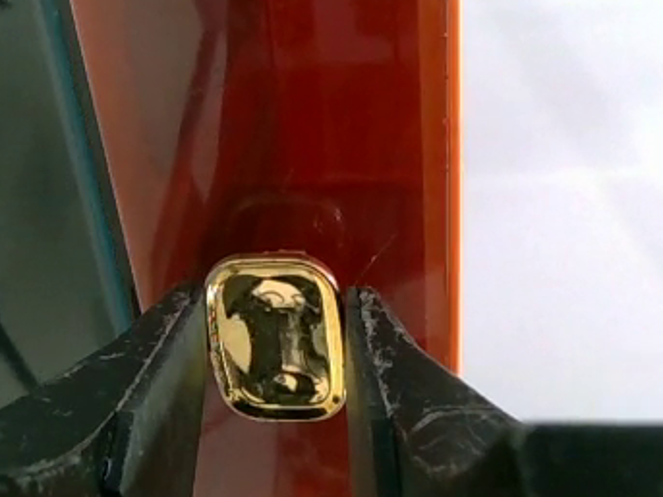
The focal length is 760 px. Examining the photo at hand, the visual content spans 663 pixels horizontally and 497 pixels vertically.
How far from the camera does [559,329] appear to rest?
805 mm

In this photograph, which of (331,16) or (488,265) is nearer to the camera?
(331,16)

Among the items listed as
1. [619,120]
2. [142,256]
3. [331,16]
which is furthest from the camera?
[619,120]

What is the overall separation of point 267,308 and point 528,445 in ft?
0.366

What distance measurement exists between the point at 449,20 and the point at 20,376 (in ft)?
0.421

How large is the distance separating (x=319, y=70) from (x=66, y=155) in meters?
0.054

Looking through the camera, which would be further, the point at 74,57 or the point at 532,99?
the point at 532,99

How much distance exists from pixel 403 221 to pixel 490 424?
0.250 ft

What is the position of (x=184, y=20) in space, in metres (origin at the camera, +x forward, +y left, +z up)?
(0.135, 0.027, 0.041)

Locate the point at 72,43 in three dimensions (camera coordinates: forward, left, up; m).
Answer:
(0.138, 0.048, 0.038)

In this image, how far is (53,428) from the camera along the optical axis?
77 mm

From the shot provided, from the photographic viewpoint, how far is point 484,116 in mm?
806

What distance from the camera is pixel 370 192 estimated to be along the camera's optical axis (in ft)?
0.493

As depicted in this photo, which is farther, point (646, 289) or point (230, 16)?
point (646, 289)

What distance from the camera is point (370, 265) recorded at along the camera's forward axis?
0.158 meters

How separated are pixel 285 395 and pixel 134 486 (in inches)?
2.78

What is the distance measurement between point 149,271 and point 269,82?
50mm

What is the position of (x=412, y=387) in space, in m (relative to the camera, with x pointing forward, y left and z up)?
(0.092, -0.010, -0.017)

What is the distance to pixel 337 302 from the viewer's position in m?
0.146

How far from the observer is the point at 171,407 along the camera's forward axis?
10.4cm

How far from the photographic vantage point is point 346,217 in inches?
6.02

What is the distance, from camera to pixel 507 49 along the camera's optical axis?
80.1cm

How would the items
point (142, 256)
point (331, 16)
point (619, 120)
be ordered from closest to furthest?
point (331, 16) < point (142, 256) < point (619, 120)
